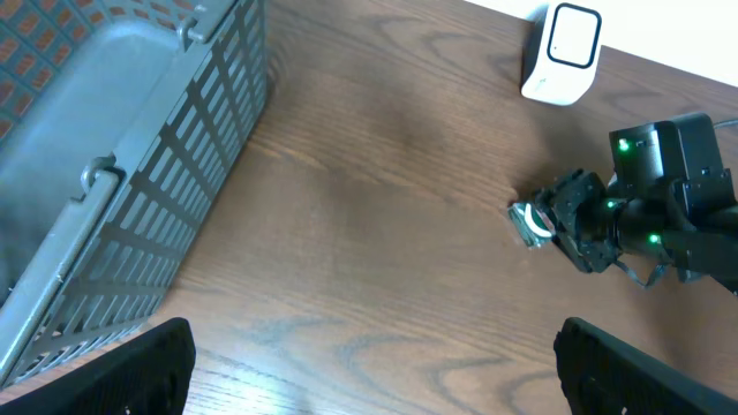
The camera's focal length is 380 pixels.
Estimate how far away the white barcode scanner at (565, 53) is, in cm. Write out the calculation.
True size ≈ 9.9 cm
Edges: (527, 45), (596, 61)
Size in pixels = sqrt((596 - 527)^2 + (61 - 45)^2) = 71 px
Distance = focal length * true size / size in pixels = 380 * 9.9 / 71 = 53.0 cm
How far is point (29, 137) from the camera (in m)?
0.455
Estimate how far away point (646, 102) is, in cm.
61.5
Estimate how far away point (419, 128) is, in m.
0.545
